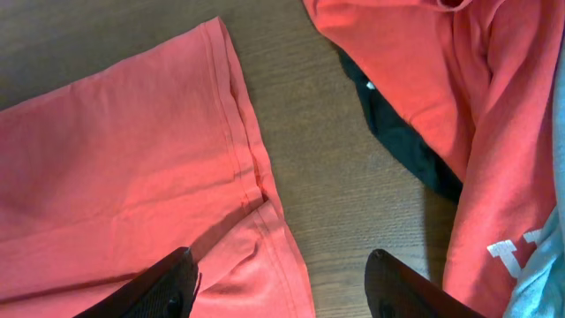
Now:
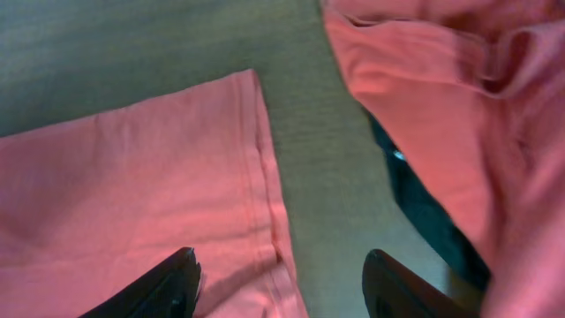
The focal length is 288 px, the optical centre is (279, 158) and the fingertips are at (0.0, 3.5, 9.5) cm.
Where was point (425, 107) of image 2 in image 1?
[391, 32]
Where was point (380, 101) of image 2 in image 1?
[347, 33]
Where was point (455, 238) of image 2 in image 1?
[427, 157]
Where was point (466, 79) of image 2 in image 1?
out of view
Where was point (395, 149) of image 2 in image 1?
[365, 79]
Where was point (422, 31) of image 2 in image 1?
out of view
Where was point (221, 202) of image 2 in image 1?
[204, 153]
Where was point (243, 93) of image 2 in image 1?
[213, 43]
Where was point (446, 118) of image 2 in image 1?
[411, 41]
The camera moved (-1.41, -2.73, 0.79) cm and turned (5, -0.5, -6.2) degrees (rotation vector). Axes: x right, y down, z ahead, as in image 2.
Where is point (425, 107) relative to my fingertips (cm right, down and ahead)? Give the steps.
In image 1: (391, 32)
Lens distortion: small
With the camera's turn undone = (391, 32) rotated by (-5, 0.5, 6.2) degrees = (402, 73)
Shift in y = 73 − 107 = -34 px
Pixels from centre = 73 − 158 = -85 px
Depth = (focal length × move down − pixels from centre × move ahead) / shift = (288 × (-2.73) − (-85) × 0.79) / (-34) = (-786.24 − (-67.15)) / (-34) = -719.09 / (-34) = 21.1 cm
Right of the camera = (x − centre x) × depth / focal length = (425 − 279) × 21.1 / 288 = 10.7 cm
Down from the camera = (y − centre y) × depth / focal length = (107 − 158) × 21.1 / 288 = -3.7 cm
Offset = (right, down, depth) − fingertips = (10.7, -3.7, 21.1) − (0.0, 3.5, 9.5) = (10.7, -7.2, 11.6) cm
Between the fingers? no
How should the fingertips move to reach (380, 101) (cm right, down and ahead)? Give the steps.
In image 1: (347, 33)
Lens distortion: small
With the camera's turn undone = (347, 33) rotated by (-5, 0.5, 6.2) degrees = (359, 69)
Shift in y = 69 − 101 = -32 px
Pixels from centre = 69 − 158 = -89 px
Depth = (focal length × move down − pixels from centre × move ahead) / shift = (288 × (-2.73) − (-89) × 0.79) / (-32) = (-786.24 − (-70.31)) / (-32) = -715.93 / (-32) = 22.4 cm
Right of the camera = (x − centre x) × depth / focal length = (380 − 279) × 22.4 / 288 = 7.9 cm
Down from the camera = (y − centre y) × depth / focal length = (101 − 158) × 22.4 / 288 = -4.4 cm
Offset = (right, down, depth) − fingertips = (7.9, -4.4, 22.4) − (0.0, 3.5, 9.5) = (7.9, -7.9, 12.9) cm
Between the fingers? no
